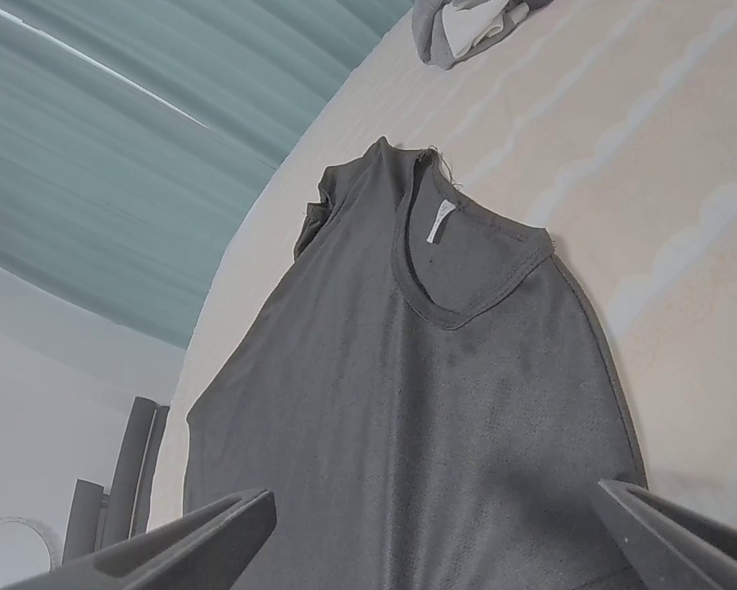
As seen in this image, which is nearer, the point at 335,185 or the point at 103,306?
the point at 335,185

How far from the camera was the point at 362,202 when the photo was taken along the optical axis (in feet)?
1.182

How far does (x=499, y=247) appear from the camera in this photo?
18.1 cm

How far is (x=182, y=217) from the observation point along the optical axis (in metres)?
1.859

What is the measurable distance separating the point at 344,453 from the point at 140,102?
6.221 feet

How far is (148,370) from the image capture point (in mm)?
2301

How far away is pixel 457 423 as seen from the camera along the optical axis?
155mm

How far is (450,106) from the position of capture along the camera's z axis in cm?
32.3

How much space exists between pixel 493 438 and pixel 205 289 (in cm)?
238.4

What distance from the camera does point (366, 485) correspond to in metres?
0.185

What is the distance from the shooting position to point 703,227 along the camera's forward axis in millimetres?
96

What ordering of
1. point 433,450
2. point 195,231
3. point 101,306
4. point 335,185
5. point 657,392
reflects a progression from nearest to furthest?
point 657,392, point 433,450, point 335,185, point 195,231, point 101,306

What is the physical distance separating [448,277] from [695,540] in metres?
0.179

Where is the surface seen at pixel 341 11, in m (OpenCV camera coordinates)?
(-0.150, -1.166, 1.238)

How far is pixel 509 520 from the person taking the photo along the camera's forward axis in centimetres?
11.1

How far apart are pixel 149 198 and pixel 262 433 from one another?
191.5cm

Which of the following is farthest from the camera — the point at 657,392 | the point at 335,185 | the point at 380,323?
the point at 335,185

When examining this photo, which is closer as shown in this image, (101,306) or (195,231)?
(195,231)

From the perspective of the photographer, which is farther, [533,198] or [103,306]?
[103,306]

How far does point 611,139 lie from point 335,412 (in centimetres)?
24.6

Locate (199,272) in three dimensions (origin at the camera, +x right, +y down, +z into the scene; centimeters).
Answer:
(-106.7, -14.8, 213.3)

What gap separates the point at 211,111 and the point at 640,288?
5.983 ft

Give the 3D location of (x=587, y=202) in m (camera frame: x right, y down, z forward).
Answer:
(0.106, -0.047, 0.148)
